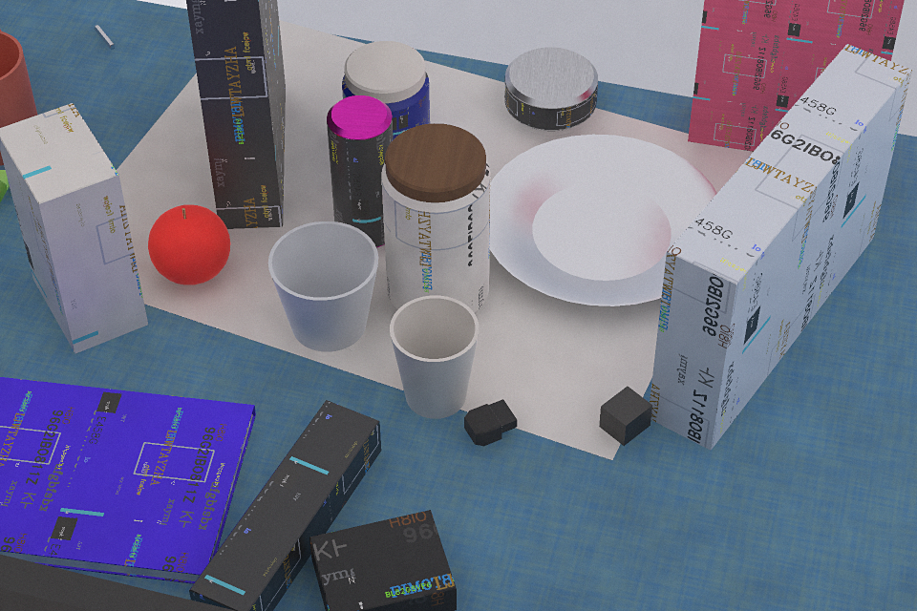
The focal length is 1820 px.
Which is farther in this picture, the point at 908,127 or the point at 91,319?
the point at 908,127

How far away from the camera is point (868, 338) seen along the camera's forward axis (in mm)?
1479

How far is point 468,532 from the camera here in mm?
1351

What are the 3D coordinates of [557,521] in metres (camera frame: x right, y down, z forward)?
(0.074, 0.162, 1.357)

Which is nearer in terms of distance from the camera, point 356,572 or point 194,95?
point 356,572

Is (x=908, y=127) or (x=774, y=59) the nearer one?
(x=774, y=59)

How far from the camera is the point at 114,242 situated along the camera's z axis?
1411mm

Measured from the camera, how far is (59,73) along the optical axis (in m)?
1.71

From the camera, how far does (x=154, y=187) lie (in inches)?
63.16

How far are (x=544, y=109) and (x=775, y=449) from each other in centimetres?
40.2

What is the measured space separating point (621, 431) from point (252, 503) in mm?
289

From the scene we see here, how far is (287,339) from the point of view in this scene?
1482mm

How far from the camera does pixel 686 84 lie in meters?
2.69

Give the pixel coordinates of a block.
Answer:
(626,415)

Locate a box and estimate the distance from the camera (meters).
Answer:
[384, 567], 1.294 meters

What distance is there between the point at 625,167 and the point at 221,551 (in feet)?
1.75

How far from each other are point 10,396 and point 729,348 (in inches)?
22.06

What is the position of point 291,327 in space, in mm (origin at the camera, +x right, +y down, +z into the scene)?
(-135, 18, 1473)

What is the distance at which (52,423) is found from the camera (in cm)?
140.6
